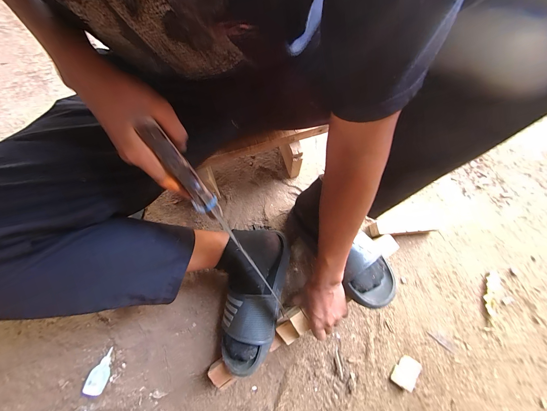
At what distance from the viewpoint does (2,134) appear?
639 millimetres

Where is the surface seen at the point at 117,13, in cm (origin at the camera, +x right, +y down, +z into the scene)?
(-13.0, -16.0, 19.5)

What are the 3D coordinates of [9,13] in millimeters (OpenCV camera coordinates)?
(-869, -631, 770)

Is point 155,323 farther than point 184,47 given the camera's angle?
Yes

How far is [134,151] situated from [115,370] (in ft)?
1.639

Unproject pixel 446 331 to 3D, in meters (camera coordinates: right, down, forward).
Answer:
(0.369, 0.269, 0.500)

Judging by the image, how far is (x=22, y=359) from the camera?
47.0 cm

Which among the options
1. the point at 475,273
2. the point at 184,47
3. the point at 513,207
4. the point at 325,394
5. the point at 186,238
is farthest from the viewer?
the point at 513,207

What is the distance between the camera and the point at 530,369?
48.6cm

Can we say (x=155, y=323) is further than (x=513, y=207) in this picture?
No

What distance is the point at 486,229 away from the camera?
0.585 metres

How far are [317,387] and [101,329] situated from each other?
0.471 metres

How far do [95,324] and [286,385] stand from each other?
42.3cm

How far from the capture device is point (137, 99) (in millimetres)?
219

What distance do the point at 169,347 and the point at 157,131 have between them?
466mm

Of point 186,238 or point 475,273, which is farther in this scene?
point 475,273

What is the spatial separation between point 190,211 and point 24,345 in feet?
1.397

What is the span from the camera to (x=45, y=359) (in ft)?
1.561

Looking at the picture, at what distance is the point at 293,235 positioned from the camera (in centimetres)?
54.2

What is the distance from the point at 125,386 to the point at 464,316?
72.4cm

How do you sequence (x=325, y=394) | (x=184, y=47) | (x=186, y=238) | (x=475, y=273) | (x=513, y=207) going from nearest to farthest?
(x=184, y=47)
(x=186, y=238)
(x=325, y=394)
(x=475, y=273)
(x=513, y=207)

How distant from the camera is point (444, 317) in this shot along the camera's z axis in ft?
1.667

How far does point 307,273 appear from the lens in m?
0.518
